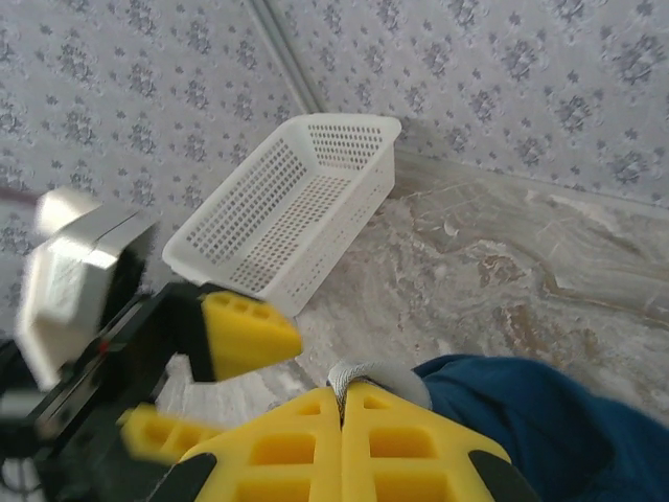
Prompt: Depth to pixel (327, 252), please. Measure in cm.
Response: About 55.0 cm.

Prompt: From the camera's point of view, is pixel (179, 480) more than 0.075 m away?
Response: no

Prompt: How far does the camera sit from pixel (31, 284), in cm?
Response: Maybe 15.9 cm.

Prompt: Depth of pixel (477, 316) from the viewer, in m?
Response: Roughly 0.456 m from the viewpoint.

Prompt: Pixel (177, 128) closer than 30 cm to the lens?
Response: no

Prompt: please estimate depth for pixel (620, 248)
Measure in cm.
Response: Around 43.6 cm.

